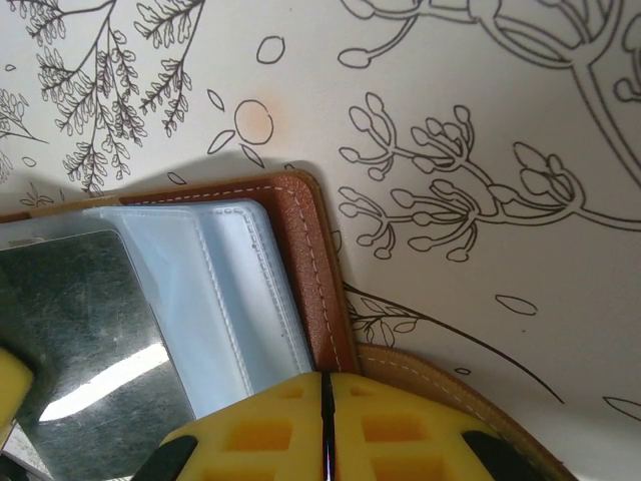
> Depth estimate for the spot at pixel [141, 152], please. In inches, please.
3.7in
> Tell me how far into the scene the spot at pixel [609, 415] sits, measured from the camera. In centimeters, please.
6.9cm
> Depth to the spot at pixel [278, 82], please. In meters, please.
0.070m
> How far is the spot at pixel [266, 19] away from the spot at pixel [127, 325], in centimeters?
8.2cm
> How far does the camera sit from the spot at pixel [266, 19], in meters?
0.066m
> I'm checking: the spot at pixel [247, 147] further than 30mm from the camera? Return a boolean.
true
